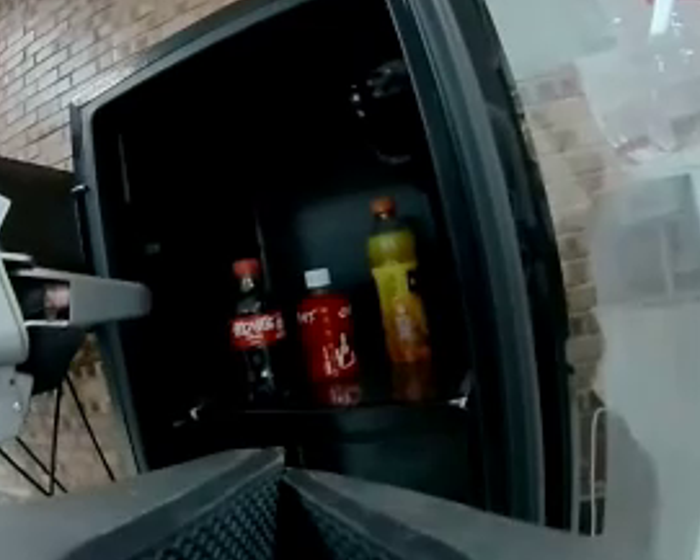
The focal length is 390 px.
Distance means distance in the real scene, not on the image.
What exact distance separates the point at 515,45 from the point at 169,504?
0.998 feet

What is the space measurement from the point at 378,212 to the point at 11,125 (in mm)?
1569

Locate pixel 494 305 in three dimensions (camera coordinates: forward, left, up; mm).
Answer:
(192, -72, -13)

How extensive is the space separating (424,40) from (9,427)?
1.020ft

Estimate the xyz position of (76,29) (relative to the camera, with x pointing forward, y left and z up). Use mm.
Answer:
(1052, 973, 919)

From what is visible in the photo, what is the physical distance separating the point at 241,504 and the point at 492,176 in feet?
0.576

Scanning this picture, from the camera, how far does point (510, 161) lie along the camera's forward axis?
193 mm

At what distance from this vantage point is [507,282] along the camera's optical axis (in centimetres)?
18.9

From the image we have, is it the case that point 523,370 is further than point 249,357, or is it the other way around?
point 249,357

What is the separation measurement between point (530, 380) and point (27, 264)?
27.0 centimetres

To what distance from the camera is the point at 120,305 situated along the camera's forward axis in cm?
22.3

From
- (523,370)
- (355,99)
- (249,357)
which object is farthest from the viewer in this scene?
(249,357)

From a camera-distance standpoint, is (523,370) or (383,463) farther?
(383,463)

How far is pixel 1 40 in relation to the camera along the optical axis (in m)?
1.112

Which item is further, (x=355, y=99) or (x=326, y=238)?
(x=326, y=238)

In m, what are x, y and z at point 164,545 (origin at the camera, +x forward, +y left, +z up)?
(0.061, 0.034, -0.052)

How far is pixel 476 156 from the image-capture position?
0.189 meters

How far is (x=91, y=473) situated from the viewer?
1.115 meters

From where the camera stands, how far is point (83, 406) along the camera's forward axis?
1.096m

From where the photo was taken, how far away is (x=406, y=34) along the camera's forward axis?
252mm

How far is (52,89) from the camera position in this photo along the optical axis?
1.082 m

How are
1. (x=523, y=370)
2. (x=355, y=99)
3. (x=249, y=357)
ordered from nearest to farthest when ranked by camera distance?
(x=523, y=370) → (x=355, y=99) → (x=249, y=357)

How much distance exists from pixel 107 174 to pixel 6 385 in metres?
0.271
